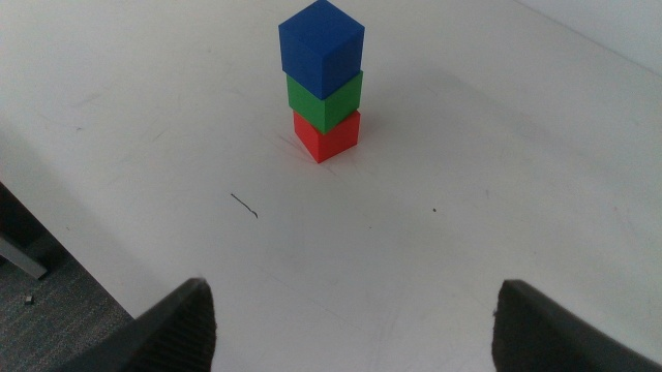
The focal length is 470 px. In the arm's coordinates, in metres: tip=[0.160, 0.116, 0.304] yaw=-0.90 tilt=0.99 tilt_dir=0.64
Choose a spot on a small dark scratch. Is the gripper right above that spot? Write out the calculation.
Small dark scratch: pixel (244, 205)
Where the gripper would land: below the image
Offset right in the image ≈ -0.078 m
Offset up in the image ≈ 0.211 m
Image right, in the arm's axes = (cos(yaw), sin(yaw)) = (cos(-0.90), sin(-0.90)) = (0.622, -0.783)
Image up, in the arm's axes = (-sin(yaw), cos(yaw)) = (0.783, 0.622)
Move = offset right × image right + offset up × image up = -0.078 × (0.622, -0.783) + 0.211 × (0.783, 0.622) = (0.117, 0.192) m
New position = tip + move = (0.160, 0.116) + (0.117, 0.192) = (0.277, 0.308) m
Length of the move = √(0.117² + 0.192²) = 0.225 m
Lined up (within 0.02 m)? 0.225 ≥ 0.02, so no
